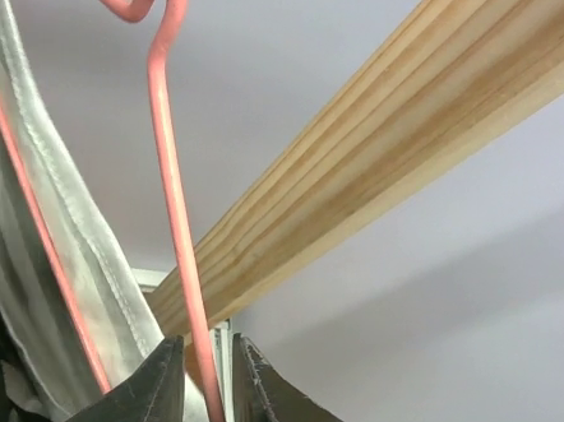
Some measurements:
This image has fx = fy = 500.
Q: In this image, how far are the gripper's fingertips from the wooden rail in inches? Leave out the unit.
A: 3.6
